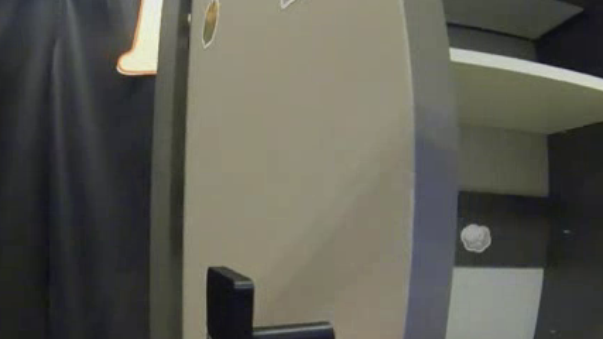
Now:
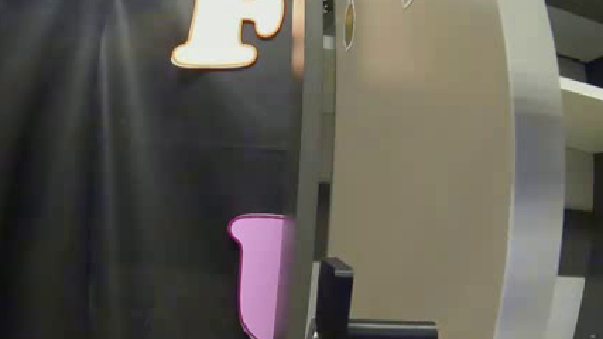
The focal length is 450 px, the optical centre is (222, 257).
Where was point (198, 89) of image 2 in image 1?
[144, 95]
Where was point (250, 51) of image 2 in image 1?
hidden
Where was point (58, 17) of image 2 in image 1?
[7, 35]
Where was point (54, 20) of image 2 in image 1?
[1, 38]
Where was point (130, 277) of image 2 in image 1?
[88, 282]
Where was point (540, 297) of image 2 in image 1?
moved
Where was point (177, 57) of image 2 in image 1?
[122, 65]
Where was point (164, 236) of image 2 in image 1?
[118, 241]
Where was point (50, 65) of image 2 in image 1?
out of view
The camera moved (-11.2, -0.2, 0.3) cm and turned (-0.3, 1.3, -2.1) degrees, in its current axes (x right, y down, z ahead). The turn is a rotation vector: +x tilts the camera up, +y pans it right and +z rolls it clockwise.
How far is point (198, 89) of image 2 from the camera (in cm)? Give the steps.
Same point in image 1: (144, 95)
Lens distortion: too large to triangulate
Depth by eye ≈ 82.5 cm
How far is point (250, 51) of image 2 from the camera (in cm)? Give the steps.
Same point in image 1: hidden, so can't triangulate
Depth by eye ≈ 80.9 cm
